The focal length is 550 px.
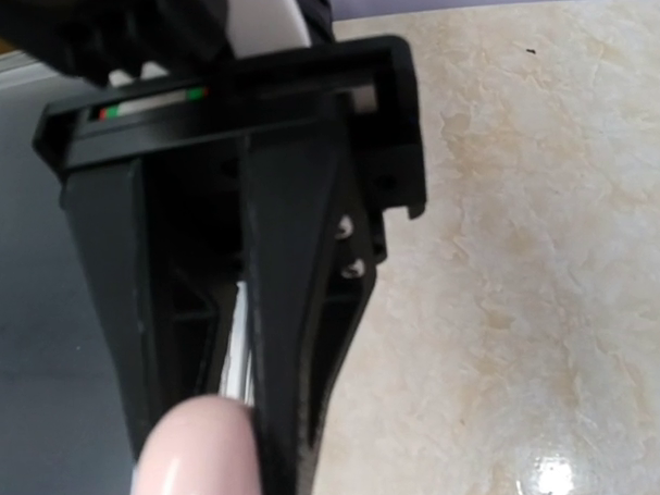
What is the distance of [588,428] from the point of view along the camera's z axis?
0.35 meters

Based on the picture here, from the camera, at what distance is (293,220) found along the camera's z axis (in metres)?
0.11

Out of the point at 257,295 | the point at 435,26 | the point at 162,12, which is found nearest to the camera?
the point at 162,12

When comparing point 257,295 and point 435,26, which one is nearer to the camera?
point 257,295

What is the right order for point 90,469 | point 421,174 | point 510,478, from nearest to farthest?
point 421,174
point 510,478
point 90,469

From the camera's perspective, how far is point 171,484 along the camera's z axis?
0.09 metres

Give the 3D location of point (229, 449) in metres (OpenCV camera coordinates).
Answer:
(-0.018, 0.036, 0.094)

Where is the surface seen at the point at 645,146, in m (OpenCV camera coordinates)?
(0.286, -0.092, 0.460)

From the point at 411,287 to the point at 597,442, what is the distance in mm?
176

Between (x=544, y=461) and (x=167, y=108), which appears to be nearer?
(x=167, y=108)

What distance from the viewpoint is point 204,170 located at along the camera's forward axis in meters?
0.12

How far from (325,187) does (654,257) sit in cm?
39.2

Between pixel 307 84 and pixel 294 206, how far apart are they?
34mm

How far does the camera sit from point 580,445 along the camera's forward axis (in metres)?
0.34

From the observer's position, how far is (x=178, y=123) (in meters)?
0.12

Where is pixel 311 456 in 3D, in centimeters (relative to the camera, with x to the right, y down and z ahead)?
(-0.4, 4.4, 11.4)

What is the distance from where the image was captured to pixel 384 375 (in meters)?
0.39

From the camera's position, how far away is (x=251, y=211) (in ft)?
0.36

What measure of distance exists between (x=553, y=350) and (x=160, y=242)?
0.34m

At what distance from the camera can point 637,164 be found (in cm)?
45.1

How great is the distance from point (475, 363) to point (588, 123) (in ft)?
0.85

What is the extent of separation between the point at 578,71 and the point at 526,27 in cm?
8.6

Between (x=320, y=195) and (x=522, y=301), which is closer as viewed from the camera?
(x=320, y=195)
